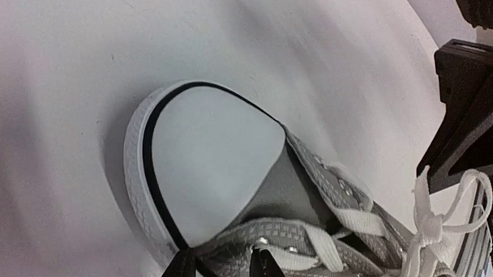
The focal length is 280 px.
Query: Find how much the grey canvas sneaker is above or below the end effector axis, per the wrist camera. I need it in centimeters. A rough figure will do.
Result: up by 2 cm
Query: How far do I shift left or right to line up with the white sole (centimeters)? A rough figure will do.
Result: left by 4 cm
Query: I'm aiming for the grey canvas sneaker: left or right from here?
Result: left
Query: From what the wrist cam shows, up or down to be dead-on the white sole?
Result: up
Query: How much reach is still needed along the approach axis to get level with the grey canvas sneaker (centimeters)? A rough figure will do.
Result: 2 cm
